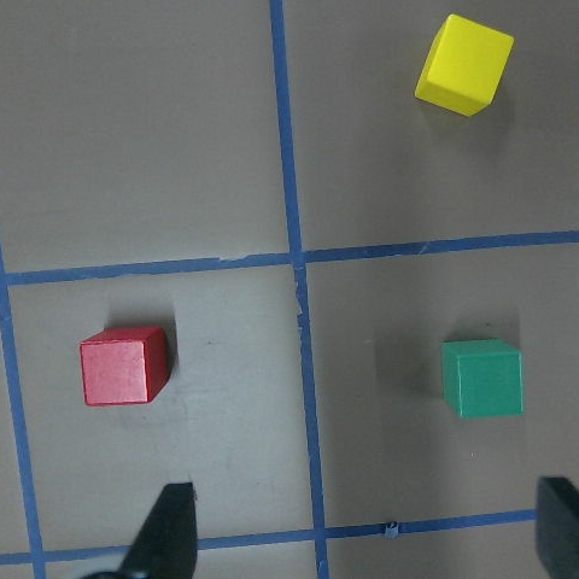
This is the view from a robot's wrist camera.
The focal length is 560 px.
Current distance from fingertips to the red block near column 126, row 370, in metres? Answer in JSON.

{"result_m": 0.271}

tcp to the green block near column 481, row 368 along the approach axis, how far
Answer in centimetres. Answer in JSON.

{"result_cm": 24.3}

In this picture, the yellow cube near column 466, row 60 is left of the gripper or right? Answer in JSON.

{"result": "right"}

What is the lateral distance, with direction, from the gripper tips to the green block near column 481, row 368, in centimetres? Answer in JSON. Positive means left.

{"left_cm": -10.6}

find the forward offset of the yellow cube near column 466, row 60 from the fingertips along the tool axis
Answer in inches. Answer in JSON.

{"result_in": 9.3}

